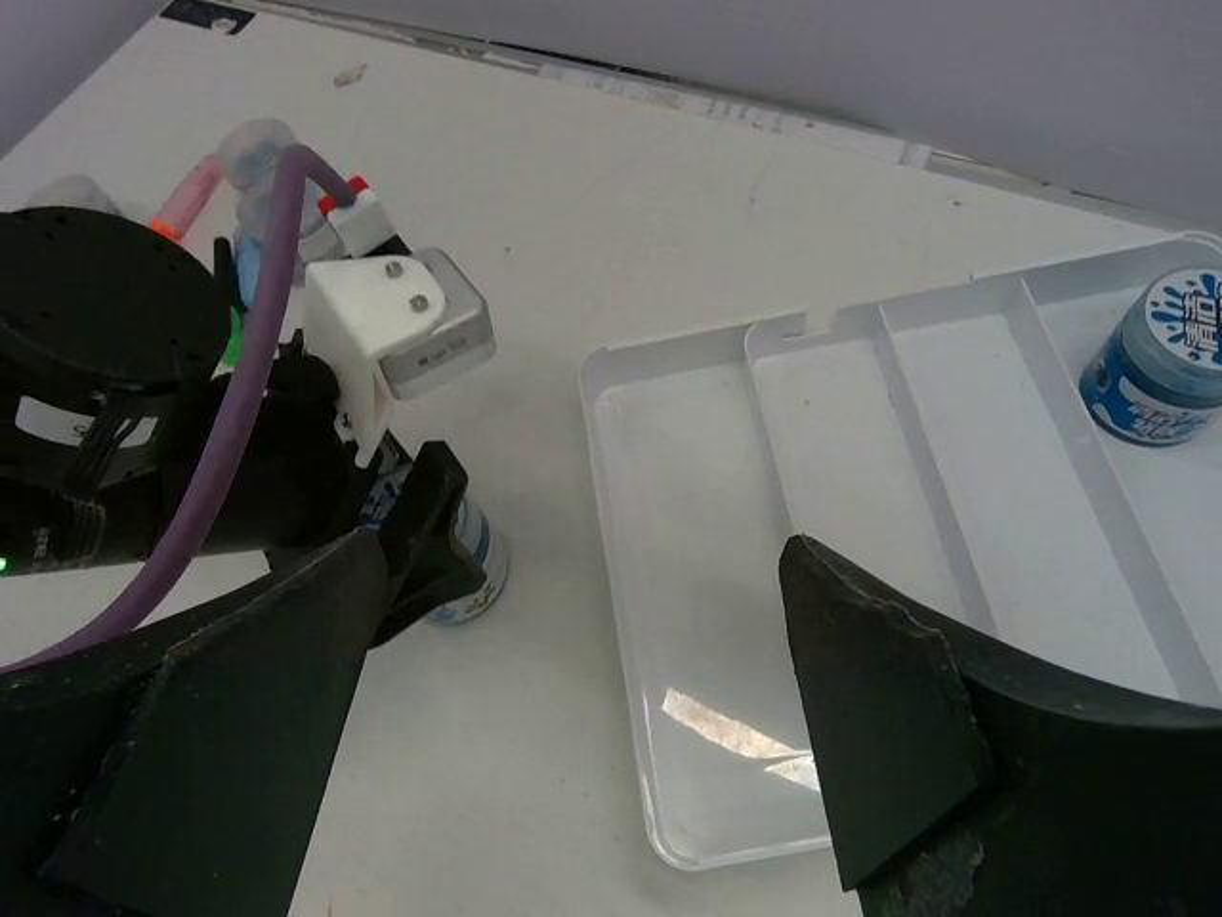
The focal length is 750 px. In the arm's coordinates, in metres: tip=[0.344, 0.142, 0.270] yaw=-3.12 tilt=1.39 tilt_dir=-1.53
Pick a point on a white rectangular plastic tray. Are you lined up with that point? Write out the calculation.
White rectangular plastic tray: at (923, 438)
Where the gripper would land, going straight down: (672, 745)
Error right in the image: about 0.141 m
Error up in the image: about 0.148 m
Image right, in the arm's axes = (cos(yaw), sin(yaw)) = (cos(-3.12), sin(-3.12)) = (-1.000, -0.022)
Image up, in the arm's axes = (-sin(yaw), cos(yaw)) = (0.022, -1.000)
Move = error right * image right + error up * image up = 0.141 * (-1.000, -0.022) + 0.148 * (0.022, -1.000) = (-0.138, -0.151) m
Target = tip + move = (0.344, 0.142) + (-0.138, -0.151) = (0.206, -0.009) m
Distance to move = sqrt((-0.138)^2 + (-0.151)^2) = 0.205 m
Lined up (within 0.02 m)? 0.205 >= 0.02, so no
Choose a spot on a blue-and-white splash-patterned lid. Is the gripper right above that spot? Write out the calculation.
Blue-and-white splash-patterned lid: at (1186, 297)
Where the gripper would land, going straight down: (672, 745)
Error right in the image: about 0.260 m
Error up in the image: about 0.186 m
Image right, in the arm's axes = (cos(yaw), sin(yaw)) = (cos(-3.12), sin(-3.12)) = (-1.000, -0.022)
Image up, in the arm's axes = (-sin(yaw), cos(yaw)) = (0.022, -1.000)
Move = error right * image right + error up * image up = 0.260 * (-1.000, -0.022) + 0.186 * (0.022, -1.000) = (-0.256, -0.192) m
Target = tip + move = (0.344, 0.142) + (-0.256, -0.192) = (0.088, -0.050) m
Distance to move = sqrt((-0.256)^2 + (-0.192)^2) = 0.320 m
Lined up (within 0.02 m)? 0.320 >= 0.02, so no
